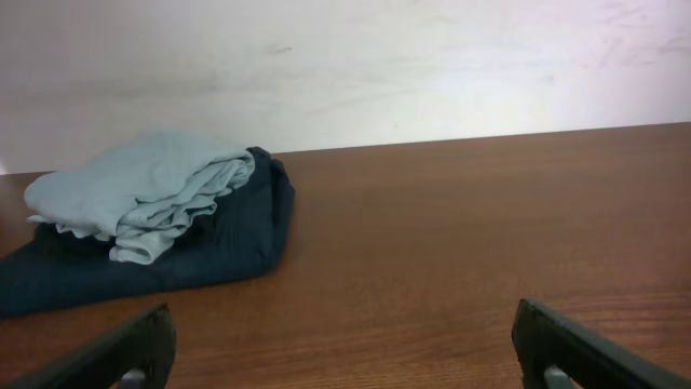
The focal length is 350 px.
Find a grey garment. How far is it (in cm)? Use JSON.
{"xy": [131, 198], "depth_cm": 31.9}
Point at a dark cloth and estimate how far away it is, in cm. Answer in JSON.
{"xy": [58, 273], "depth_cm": 31.2}
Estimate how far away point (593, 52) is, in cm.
57.5
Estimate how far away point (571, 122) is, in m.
0.64
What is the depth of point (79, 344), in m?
0.29
